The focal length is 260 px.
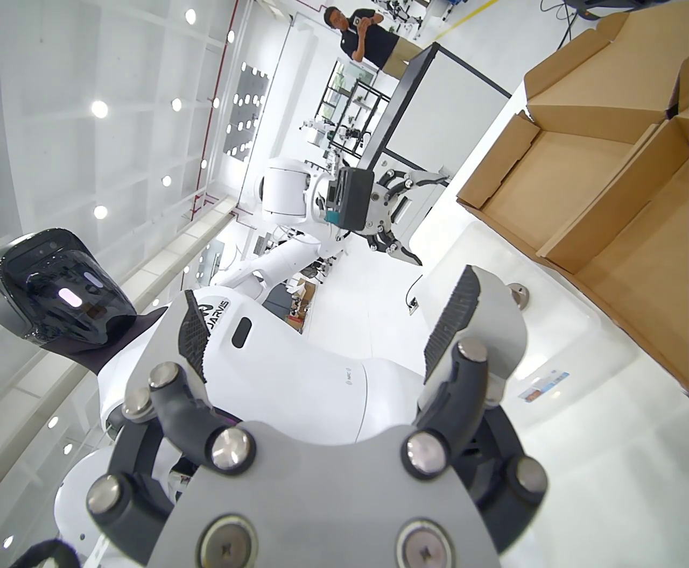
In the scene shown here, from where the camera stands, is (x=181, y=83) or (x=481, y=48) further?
(x=181, y=83)

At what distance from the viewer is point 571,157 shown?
42.3 cm

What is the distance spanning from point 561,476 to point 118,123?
20.359 feet

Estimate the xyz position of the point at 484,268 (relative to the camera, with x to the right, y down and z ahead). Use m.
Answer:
(0.328, -0.014, 0.536)

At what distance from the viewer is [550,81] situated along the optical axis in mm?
475

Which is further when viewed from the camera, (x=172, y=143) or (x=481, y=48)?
(x=172, y=143)

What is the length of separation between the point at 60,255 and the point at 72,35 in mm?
5102

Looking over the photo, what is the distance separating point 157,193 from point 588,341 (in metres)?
6.937

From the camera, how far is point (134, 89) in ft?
13.946

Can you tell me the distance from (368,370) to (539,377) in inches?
11.89

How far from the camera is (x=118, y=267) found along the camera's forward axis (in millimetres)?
5401

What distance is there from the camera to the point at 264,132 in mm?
6232

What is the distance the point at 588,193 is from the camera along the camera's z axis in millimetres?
374

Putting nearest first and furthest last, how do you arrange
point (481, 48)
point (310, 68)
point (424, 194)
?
point (424, 194)
point (481, 48)
point (310, 68)

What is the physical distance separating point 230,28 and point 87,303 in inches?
298.78

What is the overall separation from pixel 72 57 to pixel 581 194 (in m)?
5.613

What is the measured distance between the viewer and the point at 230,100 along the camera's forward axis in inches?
232.39

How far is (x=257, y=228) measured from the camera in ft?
22.343

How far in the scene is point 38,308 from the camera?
1.258ft

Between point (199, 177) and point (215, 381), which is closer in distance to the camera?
point (215, 381)

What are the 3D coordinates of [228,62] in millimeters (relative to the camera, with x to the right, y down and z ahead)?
(-2255, -4770, 5612)

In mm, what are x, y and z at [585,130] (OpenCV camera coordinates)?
(439, -247, 397)

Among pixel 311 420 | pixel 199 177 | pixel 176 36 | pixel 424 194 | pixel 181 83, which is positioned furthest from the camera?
pixel 199 177
